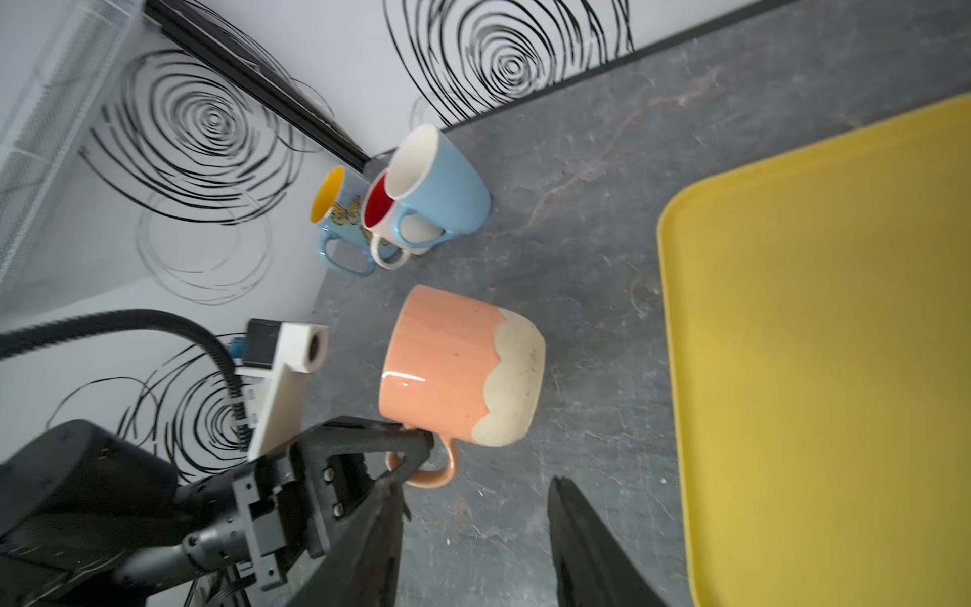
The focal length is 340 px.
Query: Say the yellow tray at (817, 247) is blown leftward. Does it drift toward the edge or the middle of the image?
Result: the middle
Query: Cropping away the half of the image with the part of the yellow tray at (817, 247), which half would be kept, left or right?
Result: left
